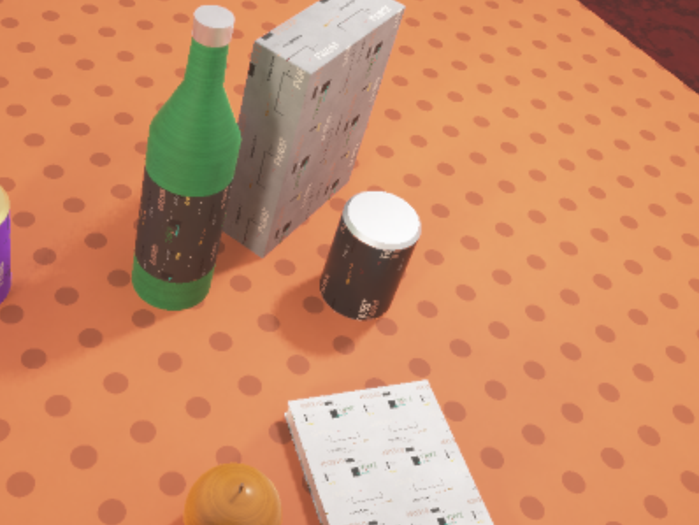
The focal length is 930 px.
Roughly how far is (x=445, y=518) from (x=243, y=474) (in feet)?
0.580

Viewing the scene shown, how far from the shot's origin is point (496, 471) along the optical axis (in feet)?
2.736

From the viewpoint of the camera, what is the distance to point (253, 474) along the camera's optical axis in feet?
2.303

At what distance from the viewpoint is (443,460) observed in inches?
31.70

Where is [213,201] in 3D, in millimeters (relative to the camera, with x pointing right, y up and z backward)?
(-113, 52, -768)

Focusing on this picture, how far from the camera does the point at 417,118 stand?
1.145 m

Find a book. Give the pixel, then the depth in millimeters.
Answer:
[399,510], 765 millimeters

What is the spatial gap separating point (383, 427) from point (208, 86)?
326 millimetres

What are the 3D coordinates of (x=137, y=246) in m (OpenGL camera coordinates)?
(-0.190, 0.015, -0.828)

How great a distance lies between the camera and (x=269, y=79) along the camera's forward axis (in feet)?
2.596

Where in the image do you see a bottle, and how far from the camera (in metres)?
[188,174], 0.735 metres

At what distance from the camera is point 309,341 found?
87.7 centimetres

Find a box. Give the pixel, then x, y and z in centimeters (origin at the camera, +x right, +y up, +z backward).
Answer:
(308, 111), at (-3.6, 13.3, -80.7)

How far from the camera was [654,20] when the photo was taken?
2742 mm

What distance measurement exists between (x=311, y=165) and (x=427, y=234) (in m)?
0.177

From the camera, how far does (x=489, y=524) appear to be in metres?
0.777
